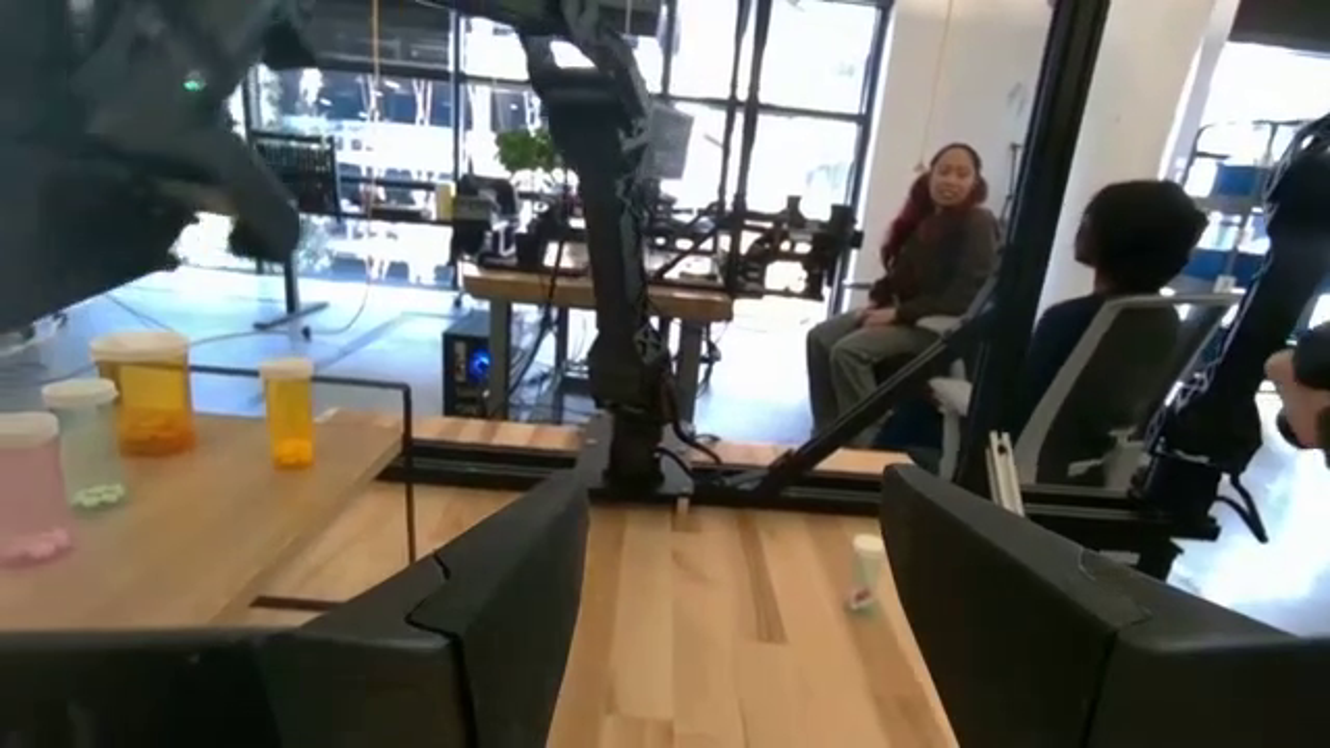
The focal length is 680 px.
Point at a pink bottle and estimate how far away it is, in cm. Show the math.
Location: (34, 508)
Opposite edges: (36, 414), (36, 564)
Apparent size = 564 - 414 = 150 px
Actual size ≈ 6.8 cm
Depth = focal length × actual size / apparent size = 680 × 6.8 / 150 = 30.8 cm
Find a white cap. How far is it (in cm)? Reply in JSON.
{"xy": [75, 393], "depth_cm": 31.5}
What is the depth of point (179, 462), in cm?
38.6
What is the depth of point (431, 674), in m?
0.053
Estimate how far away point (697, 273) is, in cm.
230.0
